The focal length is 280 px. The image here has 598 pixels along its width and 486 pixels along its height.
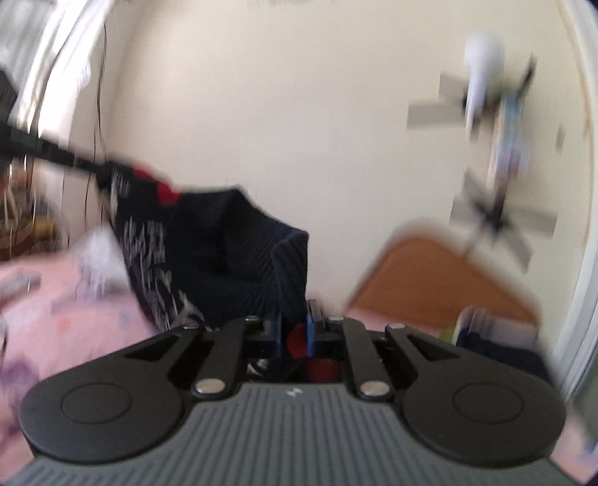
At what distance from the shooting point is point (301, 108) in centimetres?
47.3

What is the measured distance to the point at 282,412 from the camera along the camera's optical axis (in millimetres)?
48

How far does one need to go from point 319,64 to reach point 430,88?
20.8cm

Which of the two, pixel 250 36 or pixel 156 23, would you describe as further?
pixel 156 23

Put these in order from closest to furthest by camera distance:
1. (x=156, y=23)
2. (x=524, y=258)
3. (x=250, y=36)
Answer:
(x=524, y=258) < (x=250, y=36) < (x=156, y=23)

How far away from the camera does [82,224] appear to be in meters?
0.656

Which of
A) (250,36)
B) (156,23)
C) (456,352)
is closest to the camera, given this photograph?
(456,352)

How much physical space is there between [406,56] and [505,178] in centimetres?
27.0

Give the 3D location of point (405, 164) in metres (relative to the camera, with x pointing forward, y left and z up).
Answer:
(0.421, -0.189, 0.124)

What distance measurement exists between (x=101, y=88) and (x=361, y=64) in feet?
2.441

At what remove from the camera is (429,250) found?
415mm

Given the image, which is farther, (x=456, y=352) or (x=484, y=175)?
(x=484, y=175)

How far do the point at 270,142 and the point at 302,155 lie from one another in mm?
70

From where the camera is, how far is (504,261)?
371mm

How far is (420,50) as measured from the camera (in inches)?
14.59

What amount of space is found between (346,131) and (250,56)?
0.272 meters

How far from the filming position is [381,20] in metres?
0.383

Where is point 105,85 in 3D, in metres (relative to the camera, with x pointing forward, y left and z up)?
(0.617, 0.569, 0.475)

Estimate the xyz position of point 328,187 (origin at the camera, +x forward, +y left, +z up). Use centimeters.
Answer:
(47.7, -6.7, 9.0)

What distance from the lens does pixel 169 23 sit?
0.561 meters

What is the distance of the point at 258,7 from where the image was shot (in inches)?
18.29

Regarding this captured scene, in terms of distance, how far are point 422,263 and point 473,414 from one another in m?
0.423
